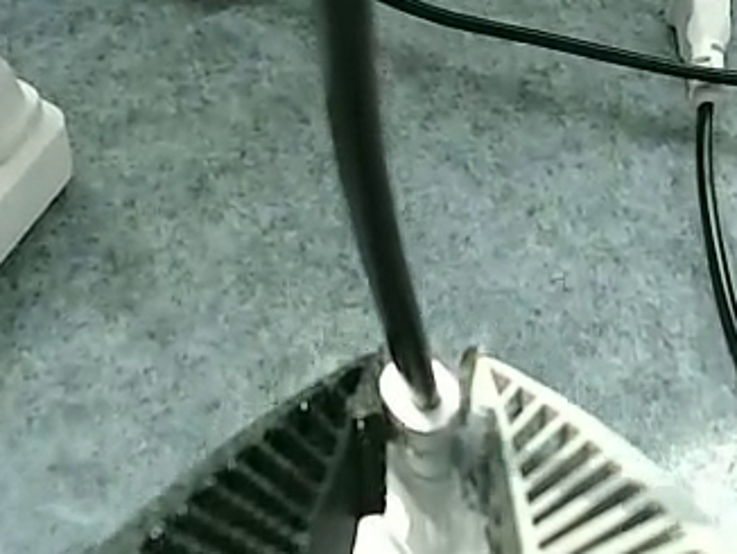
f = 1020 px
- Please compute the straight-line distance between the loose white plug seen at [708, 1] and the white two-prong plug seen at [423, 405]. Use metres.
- around 0.151 meters
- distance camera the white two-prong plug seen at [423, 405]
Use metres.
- around 0.121 meters
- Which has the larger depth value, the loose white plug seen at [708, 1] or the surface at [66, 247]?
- the loose white plug seen at [708, 1]
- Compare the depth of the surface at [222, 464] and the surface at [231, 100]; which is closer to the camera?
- the surface at [222, 464]
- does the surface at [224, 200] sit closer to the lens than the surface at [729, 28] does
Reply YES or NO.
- YES
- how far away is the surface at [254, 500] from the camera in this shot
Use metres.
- around 0.104 meters
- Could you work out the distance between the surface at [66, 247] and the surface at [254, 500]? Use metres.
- around 0.095 meters
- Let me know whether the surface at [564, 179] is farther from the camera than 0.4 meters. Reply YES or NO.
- NO
